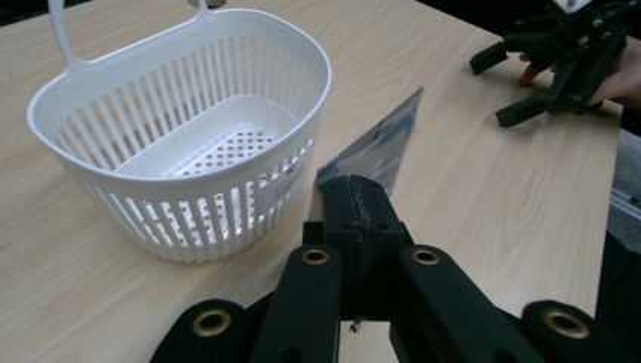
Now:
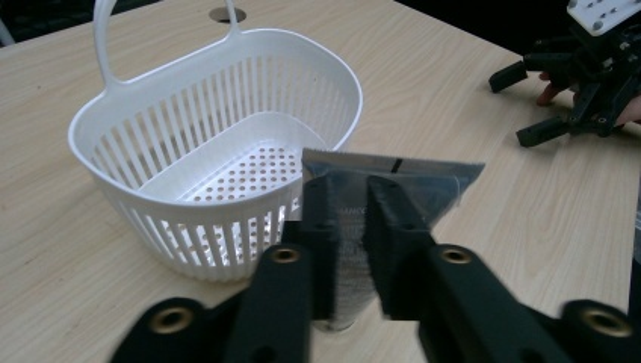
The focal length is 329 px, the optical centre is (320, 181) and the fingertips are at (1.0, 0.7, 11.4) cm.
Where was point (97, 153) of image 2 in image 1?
[62, 134]
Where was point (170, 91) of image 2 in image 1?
[138, 72]
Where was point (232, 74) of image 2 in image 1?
[204, 56]
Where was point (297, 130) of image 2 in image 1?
[274, 114]
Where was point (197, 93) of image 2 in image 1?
[168, 74]
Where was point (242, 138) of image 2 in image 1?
[219, 122]
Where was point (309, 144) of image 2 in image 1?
[286, 126]
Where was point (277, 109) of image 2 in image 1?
[253, 92]
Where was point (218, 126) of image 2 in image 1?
[193, 109]
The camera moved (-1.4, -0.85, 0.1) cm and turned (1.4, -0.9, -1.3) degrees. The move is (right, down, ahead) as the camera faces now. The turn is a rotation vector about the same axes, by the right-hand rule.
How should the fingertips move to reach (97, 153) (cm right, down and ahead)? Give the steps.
Match in image 1: (62, 134)
Lens distortion: small
With the camera's turn undone = (62, 134) rotated by (-1.4, 0.9, 1.3) degrees = (72, 137)
Shift in x = 72 − 97 = -25 px
Pixels from centre = 72 − 320 = -248 px
Depth = (focal length × move right − pixels from centre × move ahead) / shift = (329 × (-1.4) − (-248) × 0.1) / (-25) = (-460.6 − (-24.8)) / (-25) = -435.8 / (-25) = 17.4 cm
Right of the camera = (x − centre x) × depth / focal length = (97 − 320) × 17.4 / 329 = -11.8 cm
Down from the camera = (y − centre y) × depth / focal length = (153 − 181) × 17.4 / 329 = -1.5 cm
From the fingertips = (right, down, depth) − fingertips = (-11.8, -1.5, 17.4) − (1.0, 0.7, 11.4) = (-12.8, -2.2, 6.0) cm
Between the fingers? no
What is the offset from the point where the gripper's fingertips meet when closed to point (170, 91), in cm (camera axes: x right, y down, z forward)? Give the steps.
Match in image 1: (138, 72)
Lens distortion: small
With the camera's turn undone = (138, 72) rotated by (-1.4, 0.9, 1.3) degrees = (148, 78)
Shift in x = 148 − 170 = -22 px
Pixels from centre = 148 − 320 = -172 px
Depth = (focal length × move right − pixels from centre × move ahead) / shift = (329 × (-1.4) − (-172) × 0.1) / (-22) = (-460.6 − (-17.2)) / (-22) = -443.4 / (-22) = 20.2 cm
Right of the camera = (x − centre x) × depth / focal length = (170 − 320) × 20.2 / 329 = -9.2 cm
Down from the camera = (y − centre y) × depth / focal length = (91 − 181) × 20.2 / 329 = -5.5 cm
From the fingertips = (right, down, depth) − fingertips = (-9.2, -5.5, 20.2) − (1.0, 0.7, 11.4) = (-10.2, -6.2, 8.8) cm
Between the fingers? no
